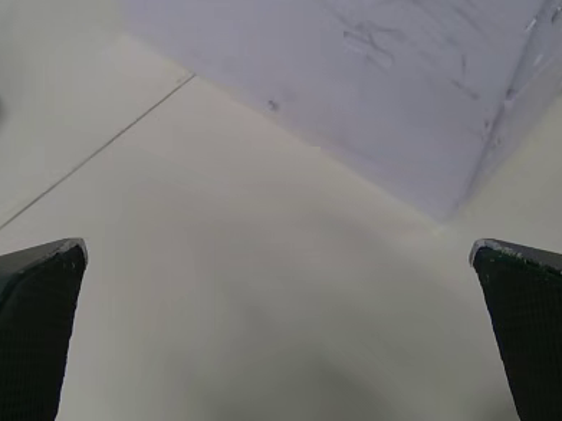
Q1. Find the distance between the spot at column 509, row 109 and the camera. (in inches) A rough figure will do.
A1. Around 7 in.

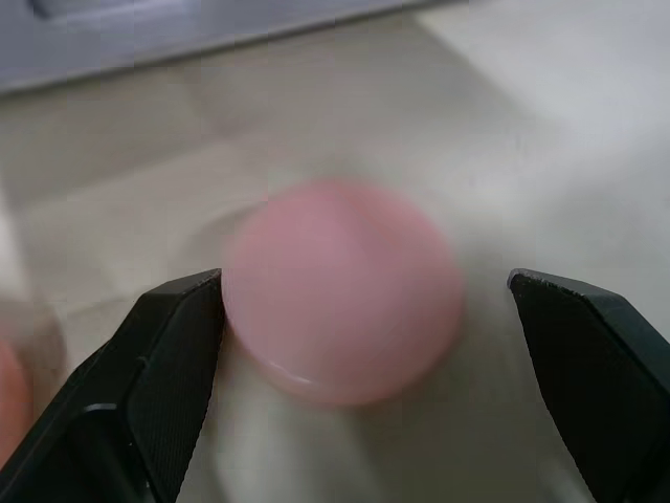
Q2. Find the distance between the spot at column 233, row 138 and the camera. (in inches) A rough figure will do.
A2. Around 5 in.

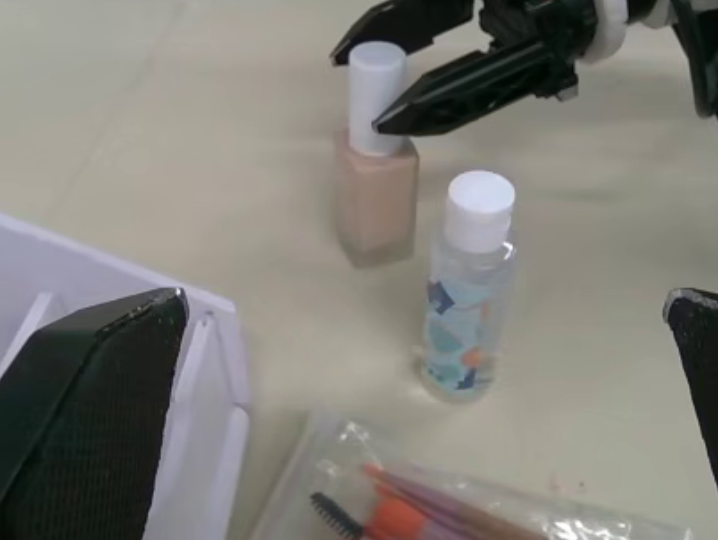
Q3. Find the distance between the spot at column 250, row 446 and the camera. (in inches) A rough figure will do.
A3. Around 11 in.

